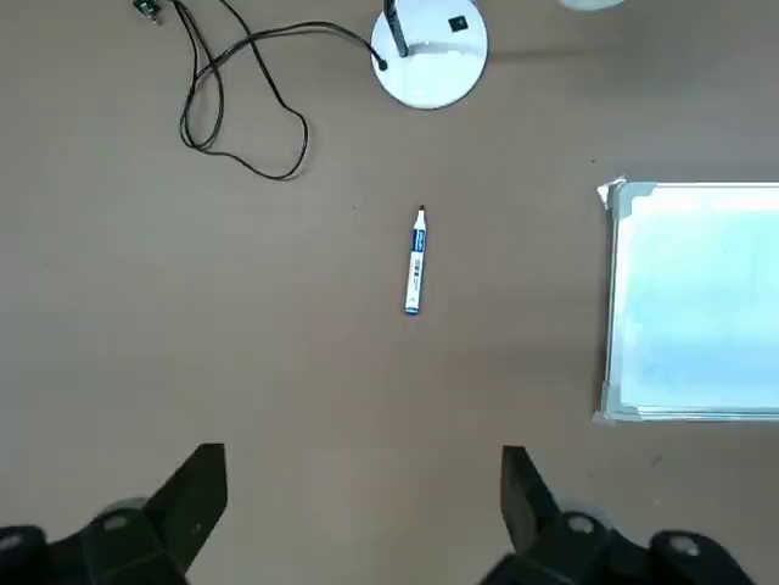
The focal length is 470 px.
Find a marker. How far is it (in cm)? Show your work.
Pixel: (414, 262)
Endpoints: (411, 315), (422, 206)
Apparent span = sqrt((422 - 411)^2 + (315 - 206)^2) = 110 px
Physical span: about 13.6 cm
Depth = focal length * physical span / apparent span = 470 * 13.6 / 110 = 58.1 cm
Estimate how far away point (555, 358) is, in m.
0.602
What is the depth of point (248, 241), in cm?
60.7
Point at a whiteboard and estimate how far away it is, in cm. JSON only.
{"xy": [701, 297], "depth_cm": 57.7}
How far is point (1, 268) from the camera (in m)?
0.626
